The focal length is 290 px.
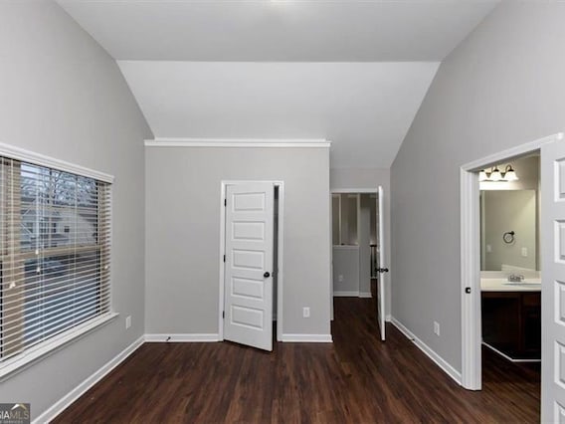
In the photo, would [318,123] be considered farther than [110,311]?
Yes

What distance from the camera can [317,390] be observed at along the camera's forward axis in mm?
2599

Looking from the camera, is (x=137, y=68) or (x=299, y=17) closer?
(x=299, y=17)

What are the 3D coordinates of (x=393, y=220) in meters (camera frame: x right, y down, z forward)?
(1.69, 0.13, 4.44)

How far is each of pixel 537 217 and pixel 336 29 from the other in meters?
3.30

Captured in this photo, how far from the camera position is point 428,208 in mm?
3331

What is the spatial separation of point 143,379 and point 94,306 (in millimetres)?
842

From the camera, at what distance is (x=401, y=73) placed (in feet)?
10.4

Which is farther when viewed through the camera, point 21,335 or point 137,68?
point 137,68

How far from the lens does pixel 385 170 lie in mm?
4598

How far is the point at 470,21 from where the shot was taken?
95.1 inches

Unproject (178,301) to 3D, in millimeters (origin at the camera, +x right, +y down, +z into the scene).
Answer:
(-1325, 1140, 3785)

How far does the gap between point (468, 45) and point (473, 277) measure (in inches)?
81.5

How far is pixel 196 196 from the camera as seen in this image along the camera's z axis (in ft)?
12.6

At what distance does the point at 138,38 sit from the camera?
8.83ft

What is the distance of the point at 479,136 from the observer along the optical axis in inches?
96.8

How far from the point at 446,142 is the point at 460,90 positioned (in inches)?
19.5

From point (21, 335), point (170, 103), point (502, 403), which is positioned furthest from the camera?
point (170, 103)

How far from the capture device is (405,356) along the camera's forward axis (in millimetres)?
3257

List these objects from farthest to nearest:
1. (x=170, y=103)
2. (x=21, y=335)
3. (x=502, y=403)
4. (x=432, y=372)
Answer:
(x=170, y=103)
(x=432, y=372)
(x=502, y=403)
(x=21, y=335)

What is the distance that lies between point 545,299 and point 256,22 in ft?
9.47

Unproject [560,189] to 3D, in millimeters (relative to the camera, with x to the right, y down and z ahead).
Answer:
(1624, -130, 1693)

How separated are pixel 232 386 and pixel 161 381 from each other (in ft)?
2.23
